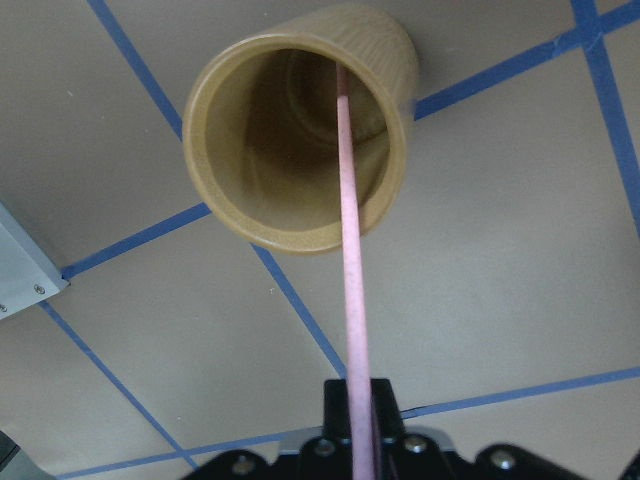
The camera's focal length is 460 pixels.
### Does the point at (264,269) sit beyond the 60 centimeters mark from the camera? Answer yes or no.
no

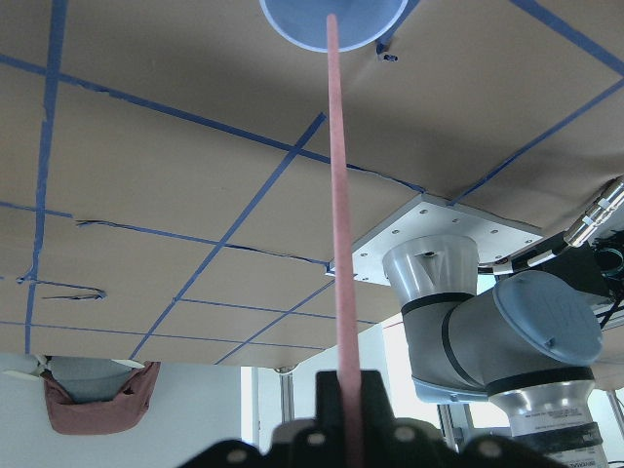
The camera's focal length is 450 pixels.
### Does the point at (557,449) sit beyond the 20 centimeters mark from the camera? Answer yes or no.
yes

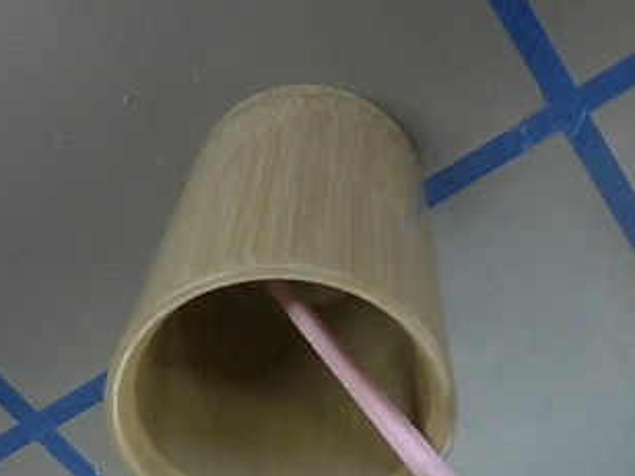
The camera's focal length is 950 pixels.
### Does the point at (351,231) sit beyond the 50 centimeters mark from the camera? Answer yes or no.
no

